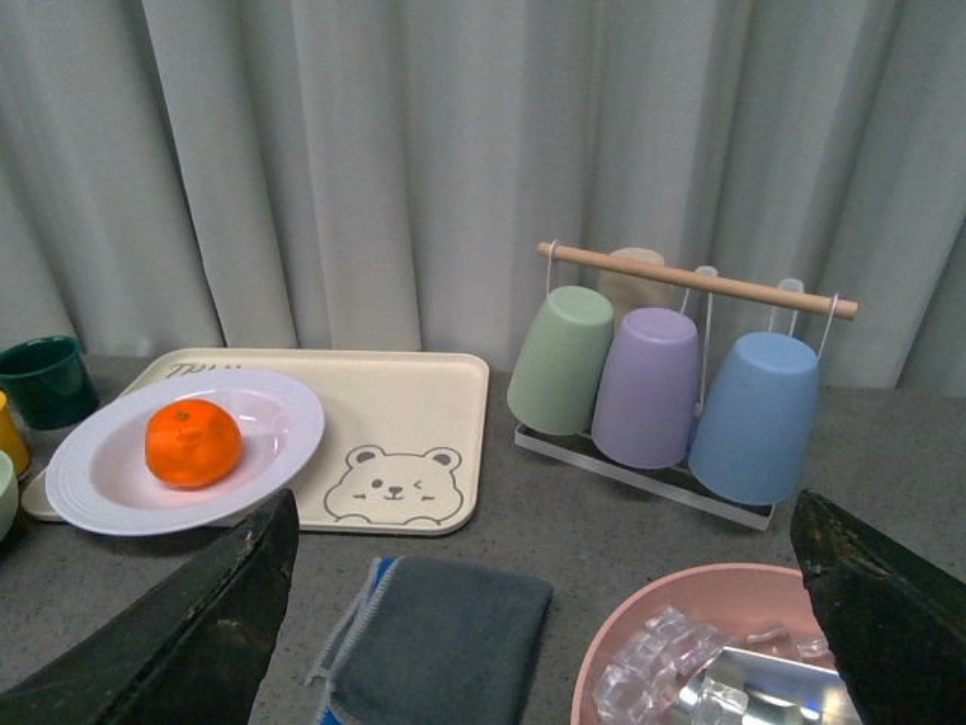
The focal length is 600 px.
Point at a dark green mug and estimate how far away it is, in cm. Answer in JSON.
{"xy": [46, 381], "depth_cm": 58.1}
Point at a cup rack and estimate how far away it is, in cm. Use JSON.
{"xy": [672, 484], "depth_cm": 50.2}
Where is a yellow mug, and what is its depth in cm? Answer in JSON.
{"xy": [8, 431], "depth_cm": 53.8}
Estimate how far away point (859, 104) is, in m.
0.546
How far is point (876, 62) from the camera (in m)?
0.529
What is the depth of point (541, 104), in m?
0.539
